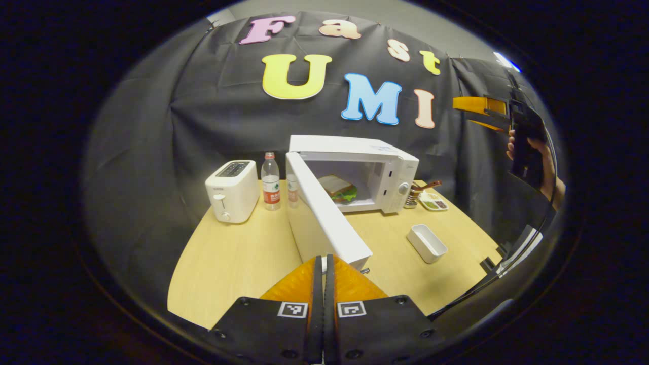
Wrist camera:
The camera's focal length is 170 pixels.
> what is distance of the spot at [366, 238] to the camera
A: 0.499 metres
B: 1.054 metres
A: 0.499 metres
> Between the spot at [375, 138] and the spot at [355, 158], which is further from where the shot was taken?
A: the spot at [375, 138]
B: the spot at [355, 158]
A: the spot at [375, 138]
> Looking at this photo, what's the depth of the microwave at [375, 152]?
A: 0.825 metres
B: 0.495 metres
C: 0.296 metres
B: 0.495 metres
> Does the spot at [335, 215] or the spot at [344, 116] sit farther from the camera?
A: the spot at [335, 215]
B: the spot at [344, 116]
B: the spot at [344, 116]
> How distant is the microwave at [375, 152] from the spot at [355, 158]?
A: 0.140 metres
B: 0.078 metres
B: 0.078 metres
